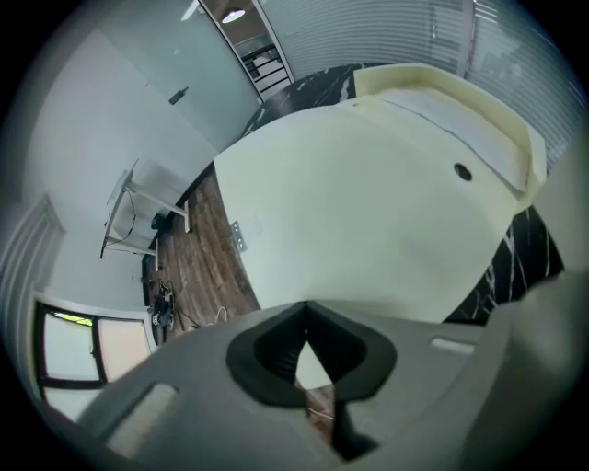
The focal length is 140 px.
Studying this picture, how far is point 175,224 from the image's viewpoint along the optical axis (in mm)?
1645

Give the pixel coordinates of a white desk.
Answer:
[160, 199]

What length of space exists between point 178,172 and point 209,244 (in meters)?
1.14

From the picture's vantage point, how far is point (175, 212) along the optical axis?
5.732ft

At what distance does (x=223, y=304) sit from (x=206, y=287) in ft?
0.87

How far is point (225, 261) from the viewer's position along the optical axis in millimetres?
1147

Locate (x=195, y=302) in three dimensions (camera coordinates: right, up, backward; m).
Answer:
(-1.049, -0.692, -1.135)

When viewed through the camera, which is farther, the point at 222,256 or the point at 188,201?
the point at 188,201

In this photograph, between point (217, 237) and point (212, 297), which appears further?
point (217, 237)

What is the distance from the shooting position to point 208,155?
1515 mm

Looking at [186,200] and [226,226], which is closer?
[226,226]

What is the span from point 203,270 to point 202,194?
1036 mm

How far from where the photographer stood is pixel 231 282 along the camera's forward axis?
1.07m

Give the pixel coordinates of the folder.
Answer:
[368, 212]

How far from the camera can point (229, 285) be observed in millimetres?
1063

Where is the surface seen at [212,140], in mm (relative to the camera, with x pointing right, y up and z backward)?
(-1048, 1133, -1327)

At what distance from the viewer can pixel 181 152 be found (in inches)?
49.51

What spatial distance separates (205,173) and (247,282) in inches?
66.42

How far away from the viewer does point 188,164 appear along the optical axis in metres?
1.42
